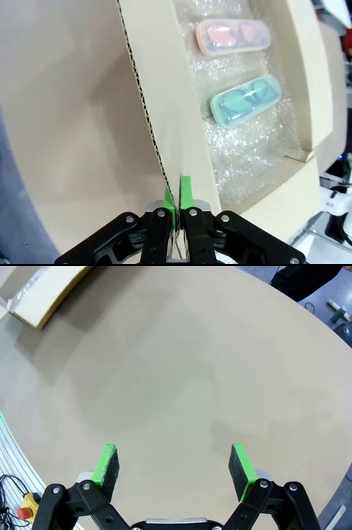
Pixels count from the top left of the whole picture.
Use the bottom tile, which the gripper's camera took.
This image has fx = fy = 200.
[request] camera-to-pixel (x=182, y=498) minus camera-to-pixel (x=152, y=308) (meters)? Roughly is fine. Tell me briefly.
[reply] Depth difference is -0.06 m.
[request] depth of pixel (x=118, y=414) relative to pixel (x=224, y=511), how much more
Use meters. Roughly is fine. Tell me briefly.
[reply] 0.05 m more distance.
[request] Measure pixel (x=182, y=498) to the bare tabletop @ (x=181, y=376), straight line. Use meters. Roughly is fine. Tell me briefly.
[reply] That's roughly 0.19 m.
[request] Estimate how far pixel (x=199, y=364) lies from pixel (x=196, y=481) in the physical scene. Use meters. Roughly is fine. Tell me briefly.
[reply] They're about 0.18 m apart.
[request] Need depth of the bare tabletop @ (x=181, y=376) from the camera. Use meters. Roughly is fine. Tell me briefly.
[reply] The depth is 0.31 m.
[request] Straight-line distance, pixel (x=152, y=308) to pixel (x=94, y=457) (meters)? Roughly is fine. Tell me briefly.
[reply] roughly 0.29 m
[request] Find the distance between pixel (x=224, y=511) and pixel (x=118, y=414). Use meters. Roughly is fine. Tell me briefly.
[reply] About 0.23 m.
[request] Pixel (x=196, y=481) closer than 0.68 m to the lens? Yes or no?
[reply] yes
